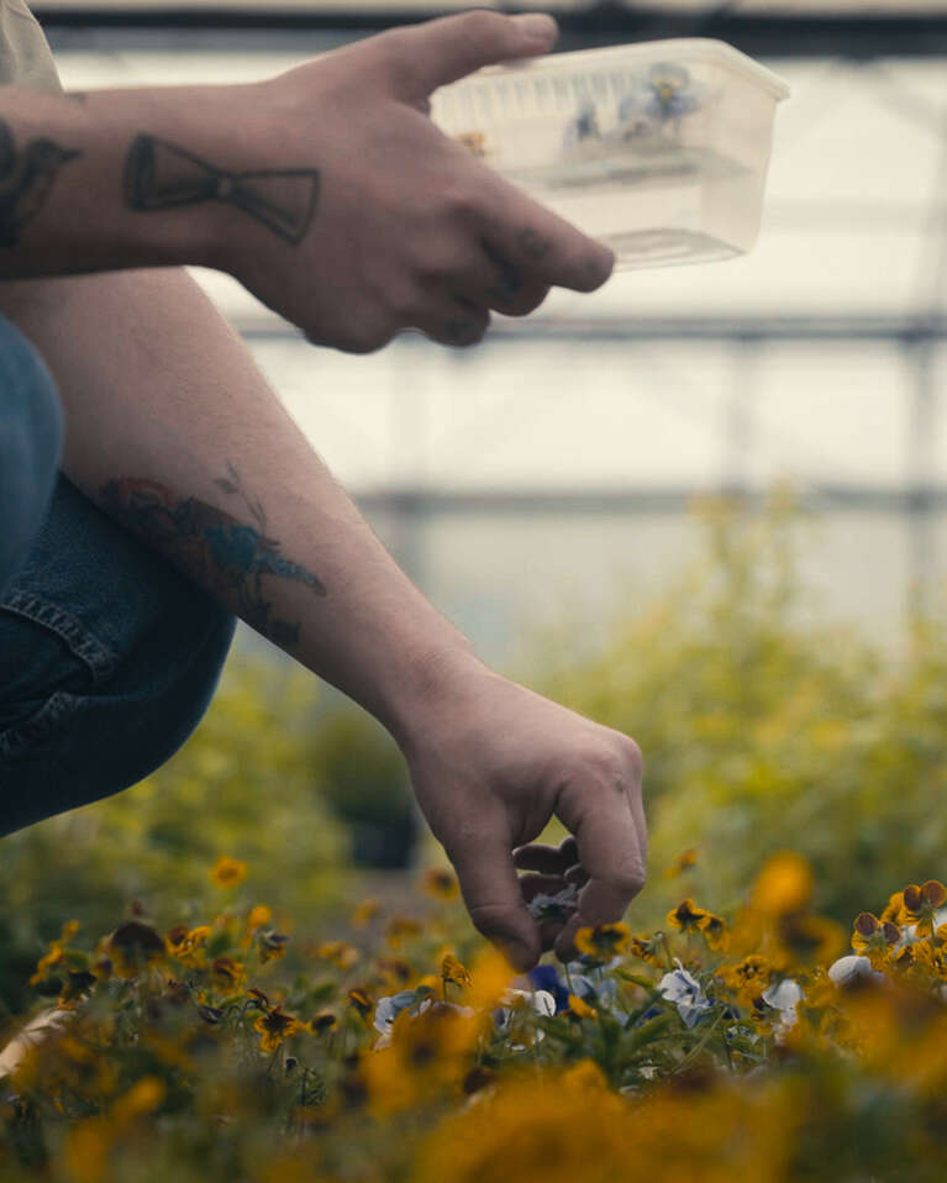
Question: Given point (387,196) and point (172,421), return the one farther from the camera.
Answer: point (172,421)

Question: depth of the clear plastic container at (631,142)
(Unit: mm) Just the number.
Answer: 741

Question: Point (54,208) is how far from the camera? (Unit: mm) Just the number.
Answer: 531

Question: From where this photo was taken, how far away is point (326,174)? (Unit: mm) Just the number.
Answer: 540

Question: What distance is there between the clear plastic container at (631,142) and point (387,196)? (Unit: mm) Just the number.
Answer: 220

